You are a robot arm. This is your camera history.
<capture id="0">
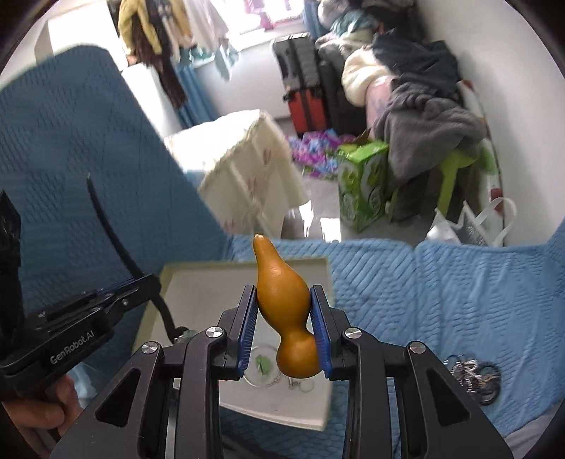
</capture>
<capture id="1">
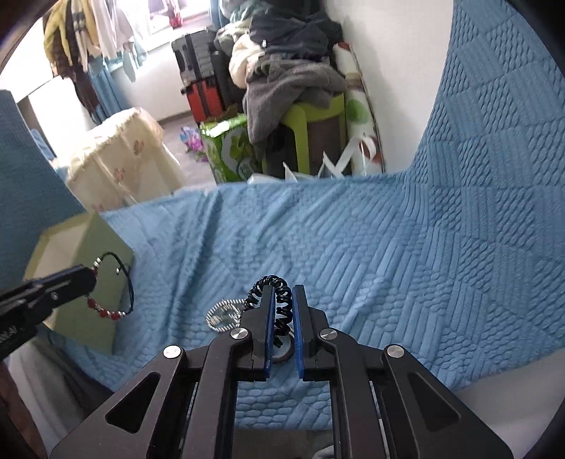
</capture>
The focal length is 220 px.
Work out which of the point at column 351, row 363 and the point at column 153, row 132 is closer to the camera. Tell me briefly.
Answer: The point at column 351, row 363 is closer to the camera.
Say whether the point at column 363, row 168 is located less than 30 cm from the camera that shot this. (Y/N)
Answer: N
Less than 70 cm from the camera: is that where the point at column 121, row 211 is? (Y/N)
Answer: Y
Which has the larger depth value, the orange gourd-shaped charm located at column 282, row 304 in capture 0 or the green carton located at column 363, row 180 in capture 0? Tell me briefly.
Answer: The green carton is deeper.
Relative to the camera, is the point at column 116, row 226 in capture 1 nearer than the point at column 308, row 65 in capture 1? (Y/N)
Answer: Y
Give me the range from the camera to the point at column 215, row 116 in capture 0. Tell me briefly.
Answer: Roughly 210.5 cm from the viewpoint.
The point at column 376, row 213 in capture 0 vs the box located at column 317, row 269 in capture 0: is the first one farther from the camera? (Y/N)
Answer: Y
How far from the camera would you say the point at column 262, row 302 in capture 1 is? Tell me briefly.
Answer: I'd estimate 10.3 cm.
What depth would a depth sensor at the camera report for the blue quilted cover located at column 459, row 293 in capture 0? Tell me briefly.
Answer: Somewhere near 24.1 cm.
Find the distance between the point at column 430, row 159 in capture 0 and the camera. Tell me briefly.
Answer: Looks like 47.3 cm.
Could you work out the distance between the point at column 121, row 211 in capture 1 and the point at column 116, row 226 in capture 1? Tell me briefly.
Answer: About 4.7 cm.
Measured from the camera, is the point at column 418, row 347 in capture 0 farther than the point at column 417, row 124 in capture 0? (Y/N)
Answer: N
